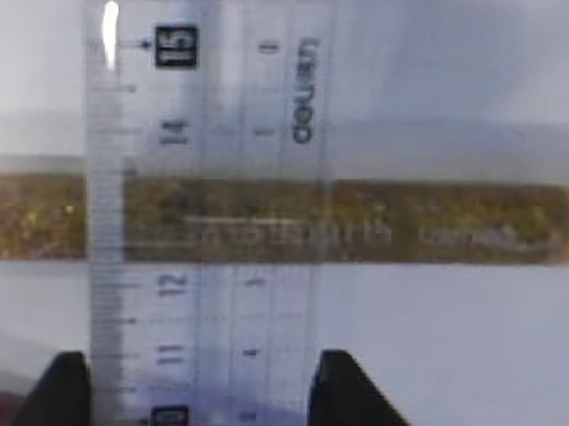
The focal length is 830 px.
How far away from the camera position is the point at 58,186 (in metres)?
0.125

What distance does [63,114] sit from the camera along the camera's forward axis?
12.8 centimetres

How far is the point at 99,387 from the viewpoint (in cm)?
11.9

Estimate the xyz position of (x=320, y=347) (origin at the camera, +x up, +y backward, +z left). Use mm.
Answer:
(-24, -153, -7)

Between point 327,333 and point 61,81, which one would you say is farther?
point 327,333

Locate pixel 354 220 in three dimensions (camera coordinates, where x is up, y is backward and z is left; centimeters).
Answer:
(-0.1, -13.4, -1.1)

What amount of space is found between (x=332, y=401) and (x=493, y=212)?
0.174 ft

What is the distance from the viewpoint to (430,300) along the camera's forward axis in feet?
0.509

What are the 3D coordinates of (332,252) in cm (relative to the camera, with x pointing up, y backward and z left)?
(-0.6, -13.6, -0.8)

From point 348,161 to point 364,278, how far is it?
2.2 centimetres

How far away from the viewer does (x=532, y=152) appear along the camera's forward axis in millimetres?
149

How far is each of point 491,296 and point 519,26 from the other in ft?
0.161

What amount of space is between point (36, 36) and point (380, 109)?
5.7cm

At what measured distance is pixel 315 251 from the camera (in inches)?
5.27

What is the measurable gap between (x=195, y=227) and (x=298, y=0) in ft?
0.130

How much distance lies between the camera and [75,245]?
0.126m

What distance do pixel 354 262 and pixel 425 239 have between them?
0.47 inches

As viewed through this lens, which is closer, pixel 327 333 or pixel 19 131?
pixel 19 131

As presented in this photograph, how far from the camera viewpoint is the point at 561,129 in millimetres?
149

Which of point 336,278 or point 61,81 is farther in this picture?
point 336,278

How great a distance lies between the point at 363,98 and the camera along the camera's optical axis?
0.139m
